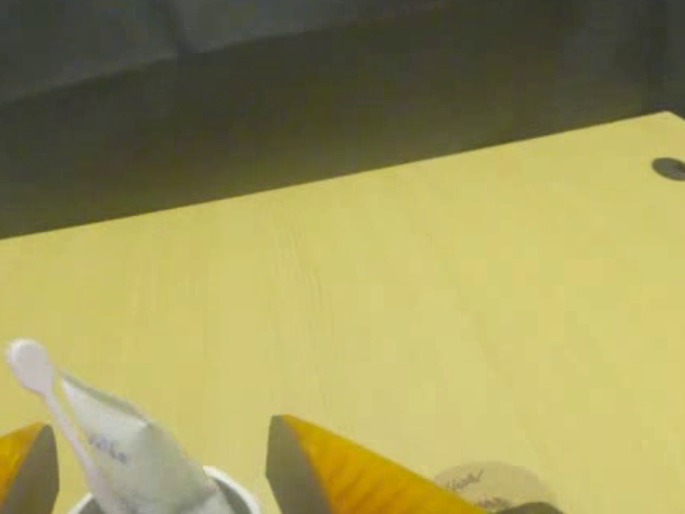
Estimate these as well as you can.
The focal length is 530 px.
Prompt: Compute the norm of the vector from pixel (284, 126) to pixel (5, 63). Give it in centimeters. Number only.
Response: 32.9

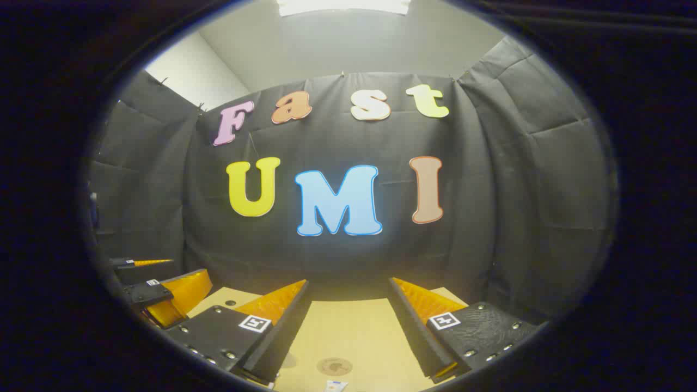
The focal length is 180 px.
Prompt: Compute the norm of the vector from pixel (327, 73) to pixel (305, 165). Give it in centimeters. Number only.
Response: 135.1

